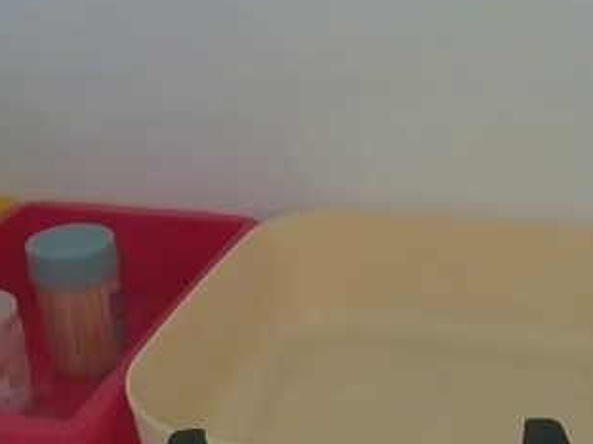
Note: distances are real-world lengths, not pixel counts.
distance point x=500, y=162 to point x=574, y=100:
5.9 centimeters
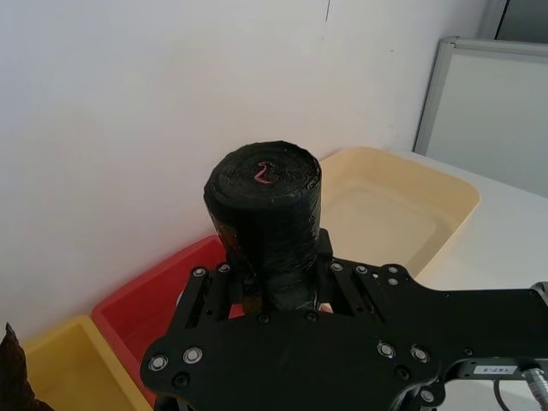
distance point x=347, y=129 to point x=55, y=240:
54.7 centimeters
